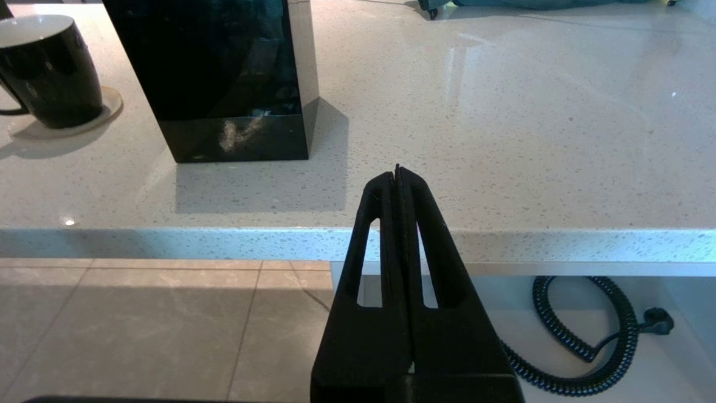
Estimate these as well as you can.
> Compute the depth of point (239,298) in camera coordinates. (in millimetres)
1336 millimetres.
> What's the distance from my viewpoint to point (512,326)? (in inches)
25.3 inches.
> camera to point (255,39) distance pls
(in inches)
11.3 inches.
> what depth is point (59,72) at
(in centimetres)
38.5 centimetres.
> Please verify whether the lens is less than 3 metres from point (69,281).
Yes.
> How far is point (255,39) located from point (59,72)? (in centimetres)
24.1 centimetres.
